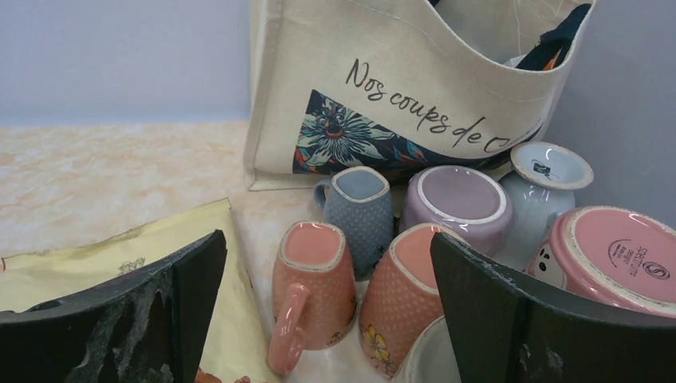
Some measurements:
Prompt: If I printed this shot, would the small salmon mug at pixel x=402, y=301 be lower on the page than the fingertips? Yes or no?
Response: Yes.

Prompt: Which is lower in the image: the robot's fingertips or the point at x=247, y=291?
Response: The point at x=247, y=291 is lower in the image.

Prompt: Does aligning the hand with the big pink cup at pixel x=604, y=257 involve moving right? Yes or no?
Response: yes

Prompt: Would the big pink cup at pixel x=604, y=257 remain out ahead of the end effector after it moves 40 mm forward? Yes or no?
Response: no

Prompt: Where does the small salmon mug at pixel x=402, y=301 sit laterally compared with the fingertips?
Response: Probably 42 mm right.

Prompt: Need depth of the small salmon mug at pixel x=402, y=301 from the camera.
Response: Around 205 mm.

